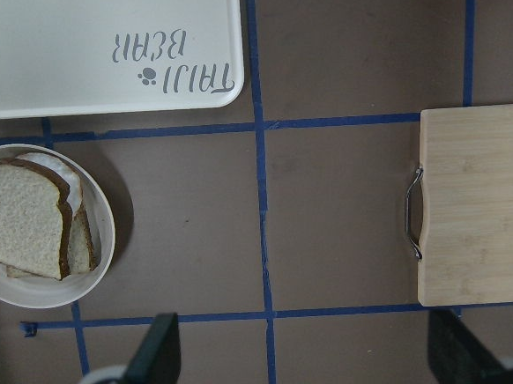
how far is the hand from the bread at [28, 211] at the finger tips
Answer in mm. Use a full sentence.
The distance separating the bread at [28, 211] from the fingertips is 394 millimetres.

